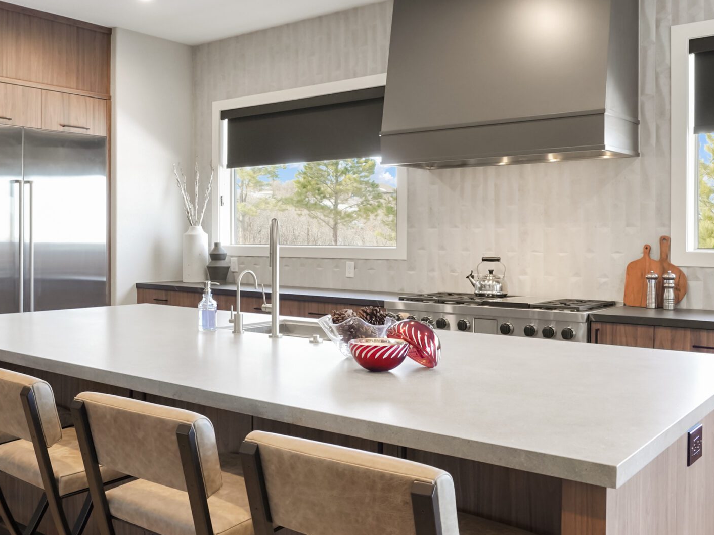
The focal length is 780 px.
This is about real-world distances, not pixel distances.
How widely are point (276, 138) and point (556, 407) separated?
428cm

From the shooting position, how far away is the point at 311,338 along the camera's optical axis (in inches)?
106

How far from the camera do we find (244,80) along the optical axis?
18.9ft

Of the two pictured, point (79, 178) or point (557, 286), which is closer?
point (557, 286)

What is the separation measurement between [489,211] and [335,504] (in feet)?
11.7

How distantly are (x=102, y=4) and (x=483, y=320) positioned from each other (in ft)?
10.3

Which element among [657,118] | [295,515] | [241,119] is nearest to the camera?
[295,515]

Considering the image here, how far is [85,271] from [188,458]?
4228mm

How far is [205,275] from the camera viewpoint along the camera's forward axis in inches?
227

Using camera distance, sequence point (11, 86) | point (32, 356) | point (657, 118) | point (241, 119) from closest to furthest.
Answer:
point (32, 356) → point (657, 118) → point (11, 86) → point (241, 119)

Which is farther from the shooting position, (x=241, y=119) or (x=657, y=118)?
(x=241, y=119)

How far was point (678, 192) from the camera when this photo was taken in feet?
13.1

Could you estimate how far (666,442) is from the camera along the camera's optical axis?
58.4 inches

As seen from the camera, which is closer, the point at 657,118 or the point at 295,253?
the point at 657,118

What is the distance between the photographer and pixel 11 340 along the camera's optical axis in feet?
8.14

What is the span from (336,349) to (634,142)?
234cm

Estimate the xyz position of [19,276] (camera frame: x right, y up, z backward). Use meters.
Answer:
(-2.21, -0.06, -4.88)

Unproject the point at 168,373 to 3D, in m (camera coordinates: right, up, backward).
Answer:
(-0.48, -0.27, -1.96)

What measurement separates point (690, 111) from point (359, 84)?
2.02 m

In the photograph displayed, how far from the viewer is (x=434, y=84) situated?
4229mm

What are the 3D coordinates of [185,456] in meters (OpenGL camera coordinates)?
(-0.31, -0.35, -1.41)

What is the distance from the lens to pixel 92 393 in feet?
5.17

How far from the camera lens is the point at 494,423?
1.49m
